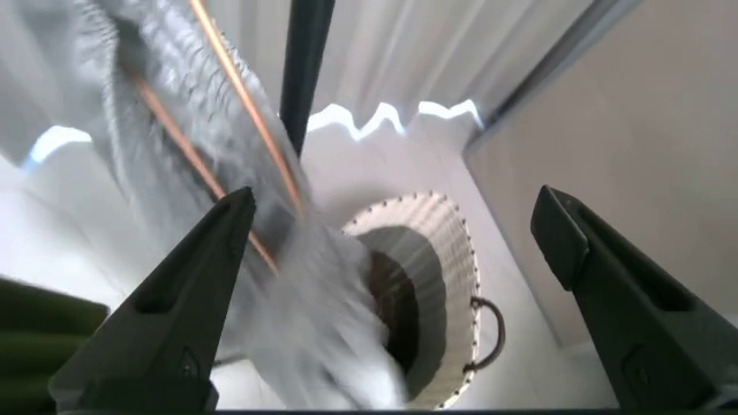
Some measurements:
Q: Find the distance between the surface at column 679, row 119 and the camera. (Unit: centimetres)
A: about 88.1 centimetres
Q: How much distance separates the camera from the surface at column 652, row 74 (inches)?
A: about 36.1 inches
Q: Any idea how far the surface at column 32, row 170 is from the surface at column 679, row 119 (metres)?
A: about 1.726 metres
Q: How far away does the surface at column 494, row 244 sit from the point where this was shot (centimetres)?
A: about 139.1 centimetres
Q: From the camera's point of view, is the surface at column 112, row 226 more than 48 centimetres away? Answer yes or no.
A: yes
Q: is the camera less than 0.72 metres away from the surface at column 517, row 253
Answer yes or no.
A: no
